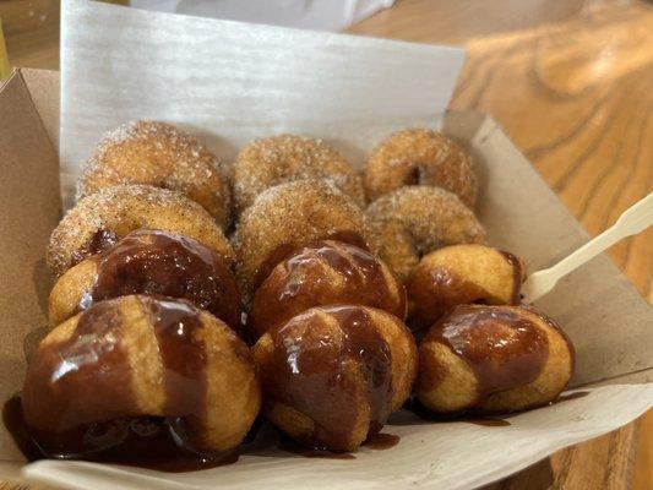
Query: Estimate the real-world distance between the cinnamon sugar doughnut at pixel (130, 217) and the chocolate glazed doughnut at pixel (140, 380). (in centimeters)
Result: 7.5 cm
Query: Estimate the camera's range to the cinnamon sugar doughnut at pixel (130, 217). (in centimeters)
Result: 28.8 cm
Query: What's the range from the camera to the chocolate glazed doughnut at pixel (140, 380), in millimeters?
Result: 225 mm
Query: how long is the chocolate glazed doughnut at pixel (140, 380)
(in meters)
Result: 0.053 m
